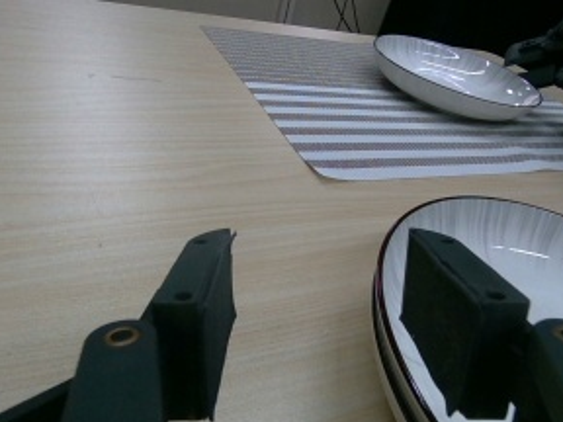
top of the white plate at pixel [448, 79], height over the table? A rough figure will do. 3 centimeters
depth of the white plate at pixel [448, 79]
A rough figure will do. 50 centimeters
